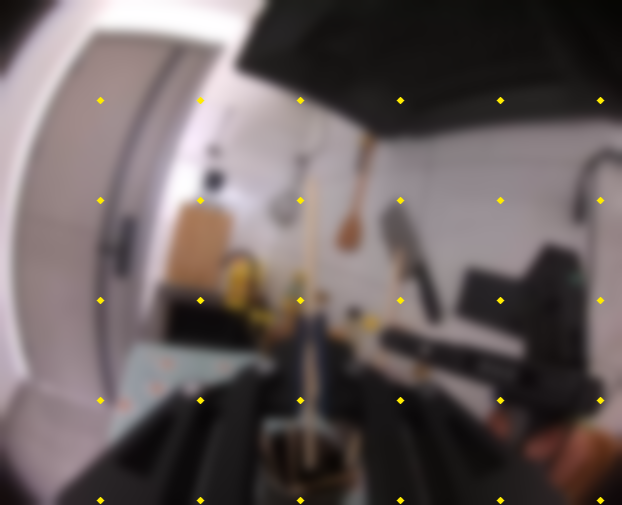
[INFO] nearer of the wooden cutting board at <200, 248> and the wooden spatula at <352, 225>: the wooden spatula
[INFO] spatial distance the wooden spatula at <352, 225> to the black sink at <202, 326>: 79 cm
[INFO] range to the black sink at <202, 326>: 98 cm
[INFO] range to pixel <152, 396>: 34 cm
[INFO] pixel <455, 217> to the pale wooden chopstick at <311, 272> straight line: 41 cm
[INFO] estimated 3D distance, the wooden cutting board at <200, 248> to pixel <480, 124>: 110 cm
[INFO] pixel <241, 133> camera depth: 100 cm
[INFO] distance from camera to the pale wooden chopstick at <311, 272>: 13 cm
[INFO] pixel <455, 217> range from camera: 41 cm
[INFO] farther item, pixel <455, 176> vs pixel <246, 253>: pixel <246, 253>
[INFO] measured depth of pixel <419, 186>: 50 cm
